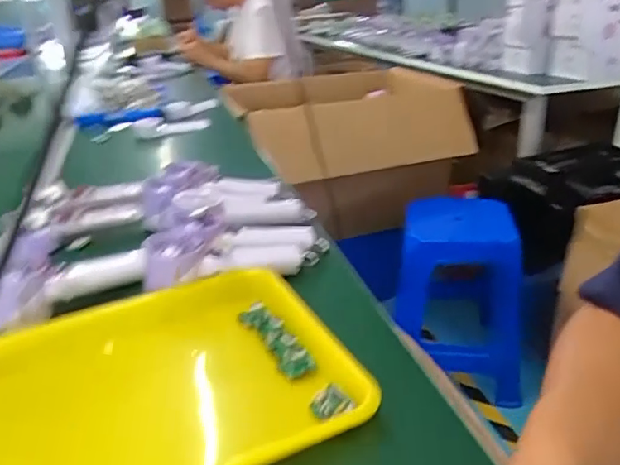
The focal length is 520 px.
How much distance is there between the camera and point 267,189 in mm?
805

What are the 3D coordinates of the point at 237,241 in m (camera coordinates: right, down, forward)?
(-0.085, 0.010, 0.615)

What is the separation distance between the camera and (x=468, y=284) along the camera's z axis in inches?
63.35

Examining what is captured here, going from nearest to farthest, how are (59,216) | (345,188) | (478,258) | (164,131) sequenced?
(59,216) → (164,131) → (478,258) → (345,188)

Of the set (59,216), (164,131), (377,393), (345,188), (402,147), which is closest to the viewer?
(377,393)

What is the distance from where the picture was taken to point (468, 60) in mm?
1764

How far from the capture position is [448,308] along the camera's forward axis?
1.603m

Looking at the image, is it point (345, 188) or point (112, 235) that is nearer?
point (112, 235)

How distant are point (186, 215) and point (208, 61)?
1586mm

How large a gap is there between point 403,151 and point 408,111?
200mm

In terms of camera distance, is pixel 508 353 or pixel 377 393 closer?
pixel 377 393

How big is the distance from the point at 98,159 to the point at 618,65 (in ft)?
4.443

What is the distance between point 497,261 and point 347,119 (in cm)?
59.1

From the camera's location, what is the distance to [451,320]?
5.211ft

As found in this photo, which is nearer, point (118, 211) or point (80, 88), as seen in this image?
point (118, 211)

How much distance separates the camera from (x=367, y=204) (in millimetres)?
1540

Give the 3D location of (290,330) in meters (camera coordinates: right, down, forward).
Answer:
(-0.018, 0.093, 0.493)

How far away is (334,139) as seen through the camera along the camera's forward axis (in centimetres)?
160.9

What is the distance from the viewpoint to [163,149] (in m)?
1.159

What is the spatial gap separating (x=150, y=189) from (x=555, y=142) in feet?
5.397

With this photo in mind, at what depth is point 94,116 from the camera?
49.04 inches

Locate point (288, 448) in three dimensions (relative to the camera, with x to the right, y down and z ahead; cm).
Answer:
(-1.5, 15.0, 36.1)

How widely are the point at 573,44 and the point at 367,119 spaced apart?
594 millimetres
